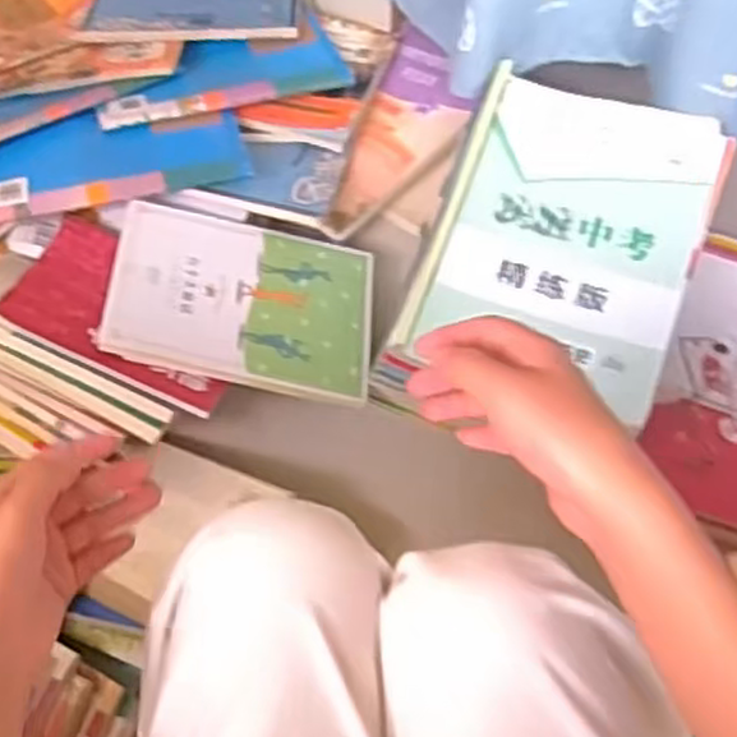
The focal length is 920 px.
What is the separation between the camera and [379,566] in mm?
461

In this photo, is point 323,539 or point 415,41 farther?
point 415,41

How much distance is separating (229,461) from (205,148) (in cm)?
31.9

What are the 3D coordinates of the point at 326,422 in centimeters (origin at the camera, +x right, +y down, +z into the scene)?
(-3.8, 4.8, 81.6)

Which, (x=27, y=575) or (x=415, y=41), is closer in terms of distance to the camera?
(x=27, y=575)

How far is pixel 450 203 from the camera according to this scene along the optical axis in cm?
82.3

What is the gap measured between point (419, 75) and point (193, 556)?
2.374 ft

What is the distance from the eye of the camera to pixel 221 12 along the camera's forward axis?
1.031 meters

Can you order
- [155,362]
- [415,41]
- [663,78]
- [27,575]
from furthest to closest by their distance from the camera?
[415,41] → [663,78] → [155,362] → [27,575]

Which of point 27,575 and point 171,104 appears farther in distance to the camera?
point 171,104

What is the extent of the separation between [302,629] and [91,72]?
72.9 cm

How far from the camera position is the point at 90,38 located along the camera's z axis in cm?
100.6

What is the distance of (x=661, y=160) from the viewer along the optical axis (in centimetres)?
83.5

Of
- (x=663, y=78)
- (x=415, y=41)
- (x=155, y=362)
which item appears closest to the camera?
(x=155, y=362)

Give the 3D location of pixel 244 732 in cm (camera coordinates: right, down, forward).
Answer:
(-5.4, 16.0, 39.5)

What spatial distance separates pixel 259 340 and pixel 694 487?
0.394 meters

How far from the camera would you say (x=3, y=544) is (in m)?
0.396

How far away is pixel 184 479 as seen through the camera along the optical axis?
781mm

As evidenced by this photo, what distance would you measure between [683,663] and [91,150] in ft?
2.436

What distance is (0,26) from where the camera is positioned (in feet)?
3.436

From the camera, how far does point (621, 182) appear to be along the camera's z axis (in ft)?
2.726

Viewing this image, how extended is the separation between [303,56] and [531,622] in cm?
75.0

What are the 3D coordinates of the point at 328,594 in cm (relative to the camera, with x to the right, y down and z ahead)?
(-1.9, 10.4, 42.0)
